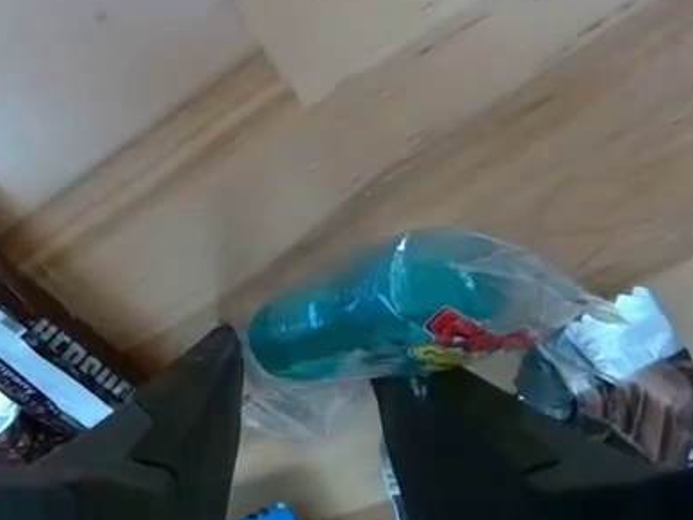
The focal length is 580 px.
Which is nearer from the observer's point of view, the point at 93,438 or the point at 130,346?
the point at 93,438

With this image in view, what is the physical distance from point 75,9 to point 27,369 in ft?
0.203

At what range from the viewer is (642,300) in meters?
0.095

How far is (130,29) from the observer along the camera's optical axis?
0.071 metres

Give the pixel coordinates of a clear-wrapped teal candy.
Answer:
(407, 323)

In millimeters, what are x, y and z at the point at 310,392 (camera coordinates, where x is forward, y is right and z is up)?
(110, -7, -25)

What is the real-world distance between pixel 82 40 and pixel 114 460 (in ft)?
0.174

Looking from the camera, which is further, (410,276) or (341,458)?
(341,458)

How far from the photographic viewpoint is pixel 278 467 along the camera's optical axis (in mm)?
122

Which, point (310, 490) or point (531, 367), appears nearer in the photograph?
point (531, 367)

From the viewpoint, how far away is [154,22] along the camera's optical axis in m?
0.071

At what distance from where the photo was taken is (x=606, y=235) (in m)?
0.090

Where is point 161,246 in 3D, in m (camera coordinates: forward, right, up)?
(0.090, -0.030, 0.002)

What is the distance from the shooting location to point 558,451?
6.6 cm

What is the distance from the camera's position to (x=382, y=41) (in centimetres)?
7.3

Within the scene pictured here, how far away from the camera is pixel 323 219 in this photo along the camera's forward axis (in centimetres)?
8.8

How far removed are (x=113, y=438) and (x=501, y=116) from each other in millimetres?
63

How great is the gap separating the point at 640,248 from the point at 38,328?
96 mm
